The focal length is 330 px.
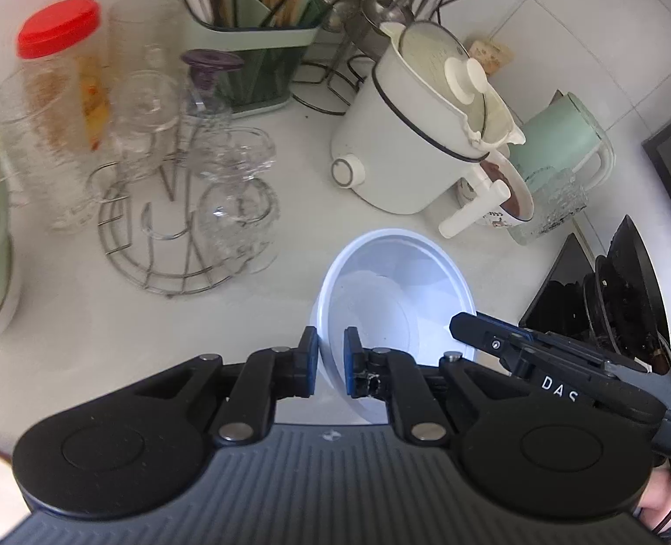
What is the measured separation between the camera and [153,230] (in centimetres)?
28.3

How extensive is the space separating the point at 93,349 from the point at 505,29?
110.5 cm

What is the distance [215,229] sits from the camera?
0.235 meters

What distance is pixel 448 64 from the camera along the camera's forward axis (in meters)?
0.289

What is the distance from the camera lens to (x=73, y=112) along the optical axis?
0.173 m

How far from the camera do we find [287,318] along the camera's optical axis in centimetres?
31.2

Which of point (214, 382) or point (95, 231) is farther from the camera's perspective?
point (95, 231)

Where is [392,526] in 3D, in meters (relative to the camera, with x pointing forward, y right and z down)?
(0.038, 0.009, 0.038)

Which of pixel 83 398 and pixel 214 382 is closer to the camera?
pixel 214 382

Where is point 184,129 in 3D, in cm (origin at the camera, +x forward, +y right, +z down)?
(21.8, -11.8, -11.1)

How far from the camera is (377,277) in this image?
0.682 feet

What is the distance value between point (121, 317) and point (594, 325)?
742 mm

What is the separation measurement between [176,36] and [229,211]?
0.201 m

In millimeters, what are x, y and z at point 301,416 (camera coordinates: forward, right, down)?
(280, -31, 133)

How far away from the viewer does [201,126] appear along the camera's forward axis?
8.51 inches

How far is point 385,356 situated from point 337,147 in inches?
13.62

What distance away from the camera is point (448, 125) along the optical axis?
0.279m

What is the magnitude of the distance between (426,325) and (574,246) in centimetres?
71.1

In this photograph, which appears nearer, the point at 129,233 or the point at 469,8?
the point at 129,233

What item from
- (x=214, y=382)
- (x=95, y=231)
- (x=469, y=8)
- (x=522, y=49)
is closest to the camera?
(x=214, y=382)

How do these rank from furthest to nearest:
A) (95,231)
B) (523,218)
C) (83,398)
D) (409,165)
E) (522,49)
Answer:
1. (522,49)
2. (523,218)
3. (409,165)
4. (95,231)
5. (83,398)

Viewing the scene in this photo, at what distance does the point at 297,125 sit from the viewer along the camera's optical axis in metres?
0.422

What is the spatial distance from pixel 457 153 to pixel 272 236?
214 mm
